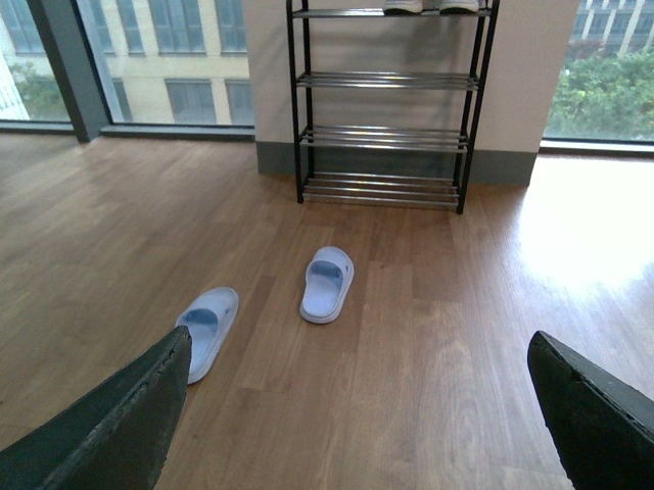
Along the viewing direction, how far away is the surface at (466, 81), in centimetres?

125.1 cm.

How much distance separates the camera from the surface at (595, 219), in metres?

Roughly 1.214 m.

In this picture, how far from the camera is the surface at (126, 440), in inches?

Somewhere near 2.8 in.

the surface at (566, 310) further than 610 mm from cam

Yes

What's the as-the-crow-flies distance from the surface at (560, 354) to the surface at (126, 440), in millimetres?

I get 89 mm.

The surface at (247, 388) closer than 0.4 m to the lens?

No

